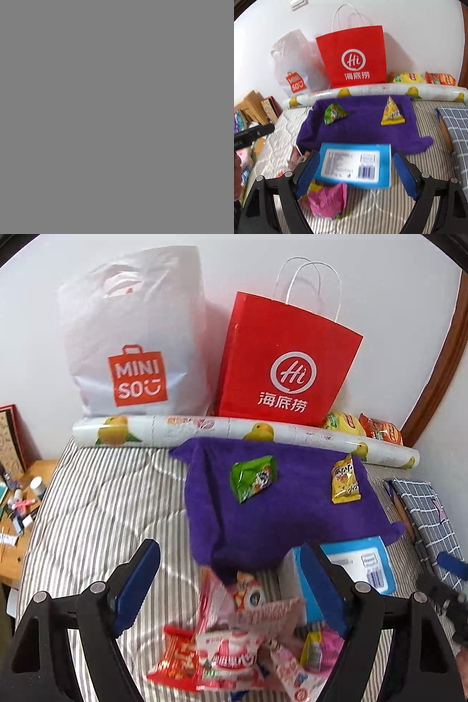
Comparing how far point x=369, y=142 and the blue box at x=355, y=164 are from the camera, the nearer is the blue box at x=355, y=164.
The camera is separated from point x=395, y=45 by 381 millimetres.
Point x=290, y=75 has a depth from the camera of 400 millimetres.
